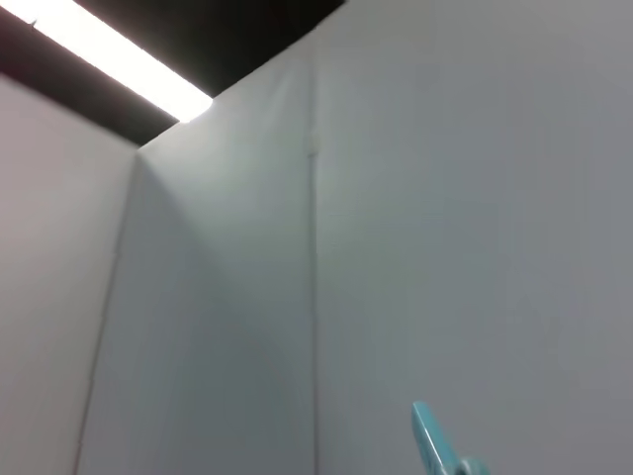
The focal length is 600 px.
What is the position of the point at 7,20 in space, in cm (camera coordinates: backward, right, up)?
(-316.2, -165.5, 114.7)

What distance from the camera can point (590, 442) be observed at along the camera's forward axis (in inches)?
16.12

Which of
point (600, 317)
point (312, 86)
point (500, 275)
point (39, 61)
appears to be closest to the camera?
point (600, 317)

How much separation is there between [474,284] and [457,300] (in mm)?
20

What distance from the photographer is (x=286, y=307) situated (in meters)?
0.677

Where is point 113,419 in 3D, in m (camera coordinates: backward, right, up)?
(-0.793, -0.275, -0.236)

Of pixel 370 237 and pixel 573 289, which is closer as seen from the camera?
pixel 573 289

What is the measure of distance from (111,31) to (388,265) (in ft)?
9.464

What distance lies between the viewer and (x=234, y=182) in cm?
85.4

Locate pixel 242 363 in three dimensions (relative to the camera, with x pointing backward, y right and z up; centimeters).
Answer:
(-68.1, -9.1, -14.1)

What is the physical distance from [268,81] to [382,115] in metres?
0.270

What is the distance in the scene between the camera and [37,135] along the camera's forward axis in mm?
940

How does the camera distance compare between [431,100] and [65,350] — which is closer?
[431,100]

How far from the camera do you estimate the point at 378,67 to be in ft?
2.367

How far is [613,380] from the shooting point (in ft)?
1.361

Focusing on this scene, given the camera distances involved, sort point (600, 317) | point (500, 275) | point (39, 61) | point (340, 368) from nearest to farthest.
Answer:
point (600, 317) → point (500, 275) → point (340, 368) → point (39, 61)

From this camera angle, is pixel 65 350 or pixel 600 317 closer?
pixel 600 317

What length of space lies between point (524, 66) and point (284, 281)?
342 millimetres

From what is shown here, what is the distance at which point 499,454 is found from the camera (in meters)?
0.449

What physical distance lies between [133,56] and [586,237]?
3.097 meters

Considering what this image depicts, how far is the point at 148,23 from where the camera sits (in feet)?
10.182

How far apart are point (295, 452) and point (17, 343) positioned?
435mm

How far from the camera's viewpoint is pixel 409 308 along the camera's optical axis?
56.4cm
